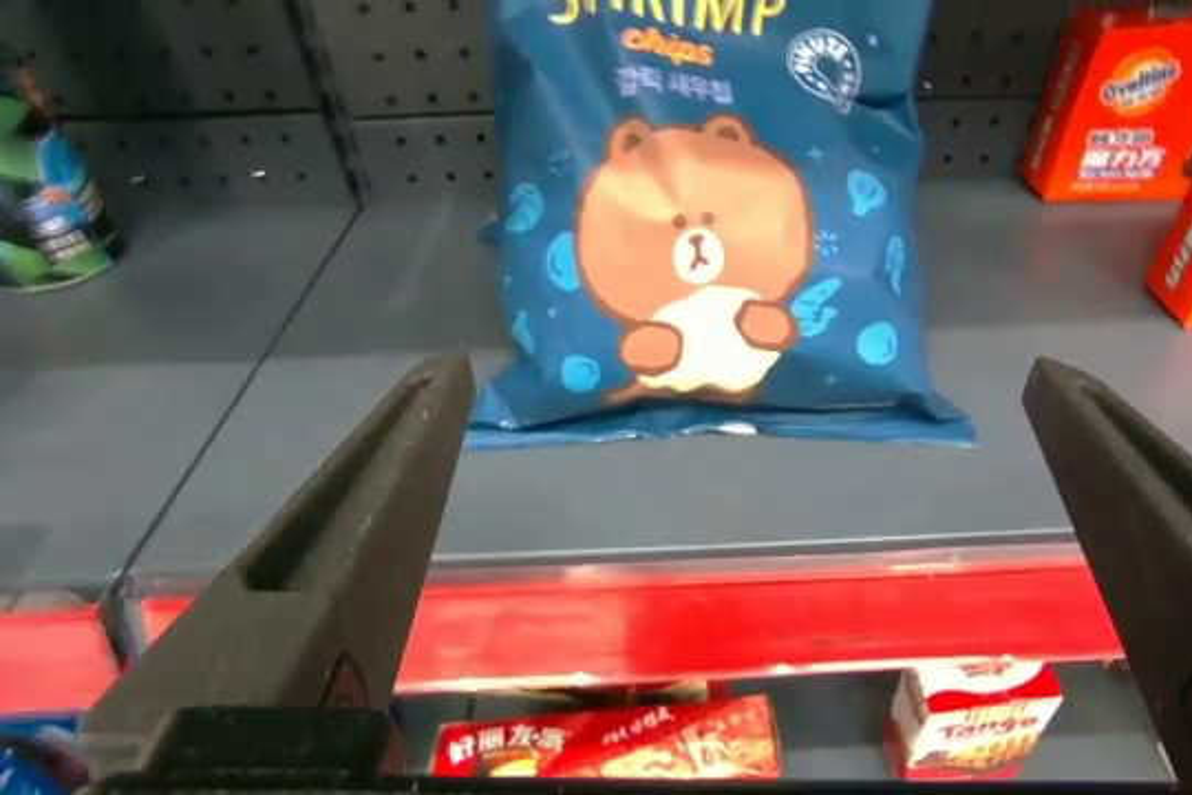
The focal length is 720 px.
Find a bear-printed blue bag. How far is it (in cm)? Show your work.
Position in the image: (709, 118)
Endpoints: (502, 224), (910, 224)
Span in pixels = 910 - 502 = 408 px
Actual span ~ 15.5 cm
Distance = focal length * actual span / span in pixels = 720 * 15.5 / 408 = 27.4 cm
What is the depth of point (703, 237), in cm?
25.2
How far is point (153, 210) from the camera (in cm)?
44.6
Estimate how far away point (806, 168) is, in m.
0.259
